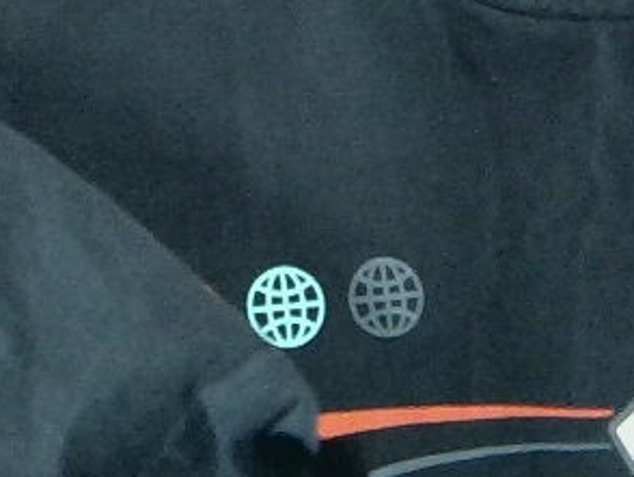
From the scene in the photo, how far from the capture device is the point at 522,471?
0.234 m

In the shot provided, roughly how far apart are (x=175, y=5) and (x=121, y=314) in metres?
0.086

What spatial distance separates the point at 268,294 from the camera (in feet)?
0.757

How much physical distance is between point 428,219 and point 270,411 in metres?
0.082

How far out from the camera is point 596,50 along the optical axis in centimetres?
24.3

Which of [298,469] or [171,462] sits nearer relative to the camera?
[298,469]

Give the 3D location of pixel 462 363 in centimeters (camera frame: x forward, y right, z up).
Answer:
(23.4, 3.3, -2.8)

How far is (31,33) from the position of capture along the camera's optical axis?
22.9 centimetres

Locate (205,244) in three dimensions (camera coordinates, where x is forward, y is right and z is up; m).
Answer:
(0.231, -0.026, -0.002)

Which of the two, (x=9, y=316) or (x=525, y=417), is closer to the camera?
(x=9, y=316)

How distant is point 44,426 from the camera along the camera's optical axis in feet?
0.624

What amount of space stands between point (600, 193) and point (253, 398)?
110 mm

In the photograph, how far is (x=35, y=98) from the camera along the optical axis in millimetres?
229

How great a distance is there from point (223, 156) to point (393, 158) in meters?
0.040

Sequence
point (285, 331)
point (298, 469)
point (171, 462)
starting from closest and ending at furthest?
point (298, 469), point (171, 462), point (285, 331)

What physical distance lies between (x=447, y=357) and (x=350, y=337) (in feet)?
0.074

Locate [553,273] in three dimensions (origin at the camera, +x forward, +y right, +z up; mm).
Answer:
(237, 54, -8)

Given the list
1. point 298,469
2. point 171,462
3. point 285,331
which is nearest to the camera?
point 298,469

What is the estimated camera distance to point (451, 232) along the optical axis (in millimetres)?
237

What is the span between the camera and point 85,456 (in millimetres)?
187

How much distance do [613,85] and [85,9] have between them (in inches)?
5.01

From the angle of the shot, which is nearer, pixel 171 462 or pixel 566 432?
pixel 171 462

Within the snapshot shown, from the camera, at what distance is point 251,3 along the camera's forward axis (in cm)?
23.6
